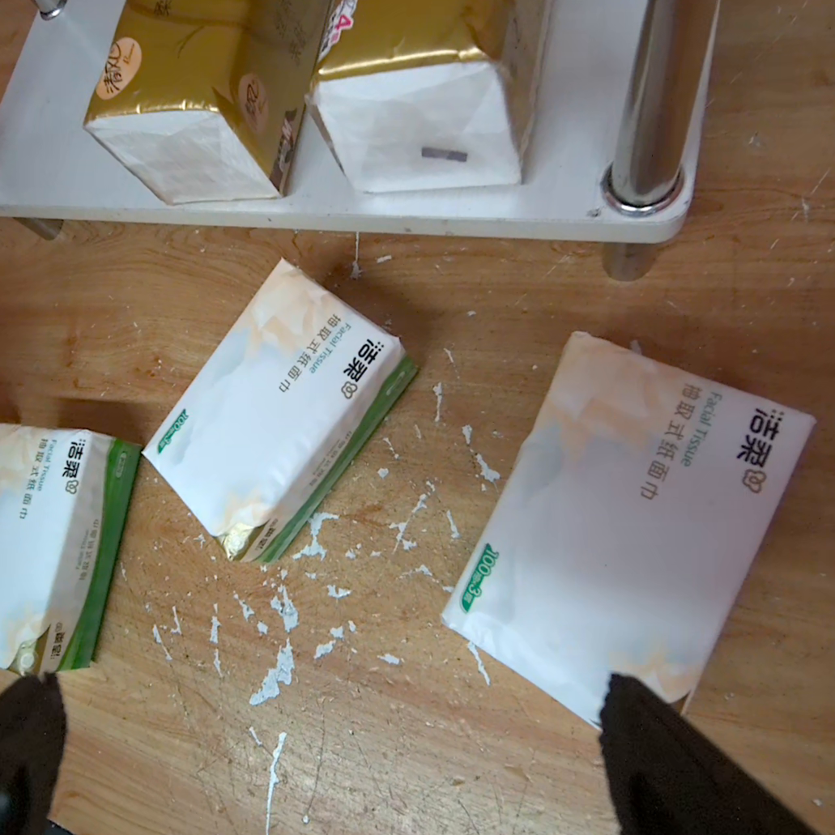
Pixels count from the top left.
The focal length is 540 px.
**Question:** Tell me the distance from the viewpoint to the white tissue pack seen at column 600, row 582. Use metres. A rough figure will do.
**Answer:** 0.21 metres.

